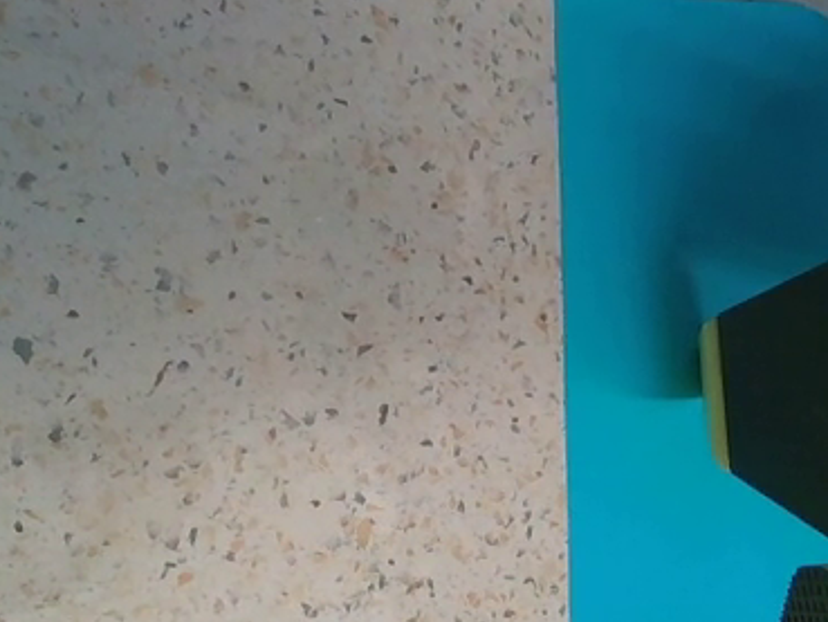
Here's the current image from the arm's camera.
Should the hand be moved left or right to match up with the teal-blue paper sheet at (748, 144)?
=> Right
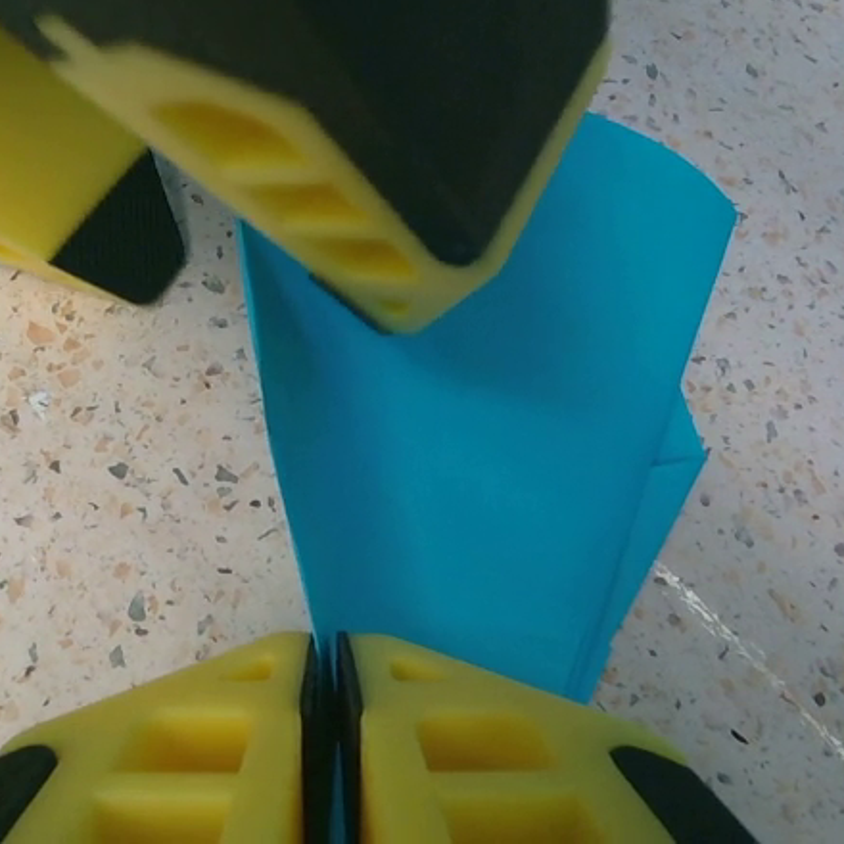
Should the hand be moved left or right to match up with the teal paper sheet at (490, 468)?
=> Right
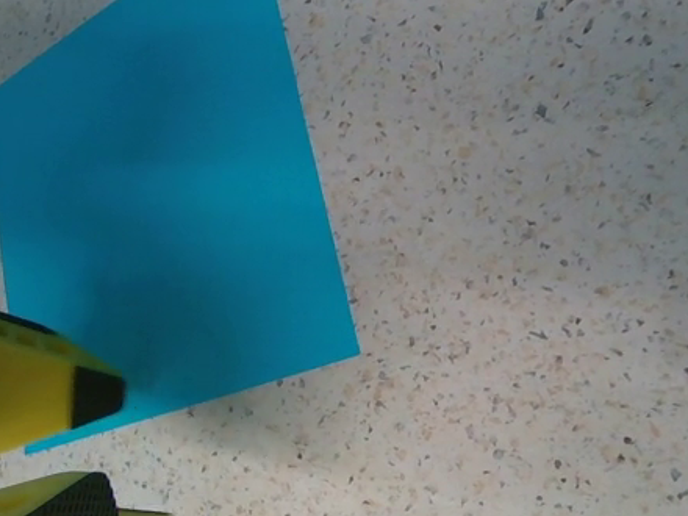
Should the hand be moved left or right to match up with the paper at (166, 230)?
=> Left
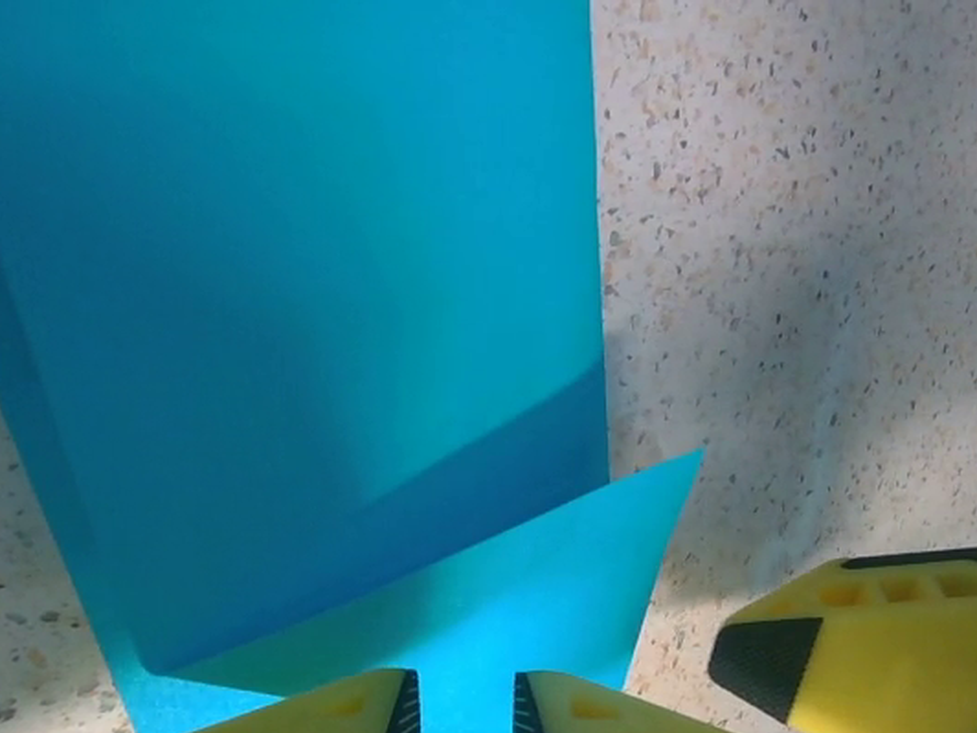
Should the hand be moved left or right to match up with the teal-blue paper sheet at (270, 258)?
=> Left
